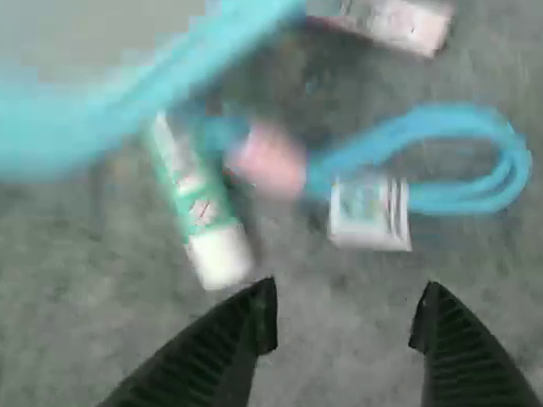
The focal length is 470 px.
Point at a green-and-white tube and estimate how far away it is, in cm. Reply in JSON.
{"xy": [216, 243], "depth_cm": 17.5}
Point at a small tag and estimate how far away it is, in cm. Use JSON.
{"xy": [370, 206], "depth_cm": 19.2}
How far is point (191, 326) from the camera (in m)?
0.107
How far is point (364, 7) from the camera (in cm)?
18.2
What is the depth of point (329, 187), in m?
0.192
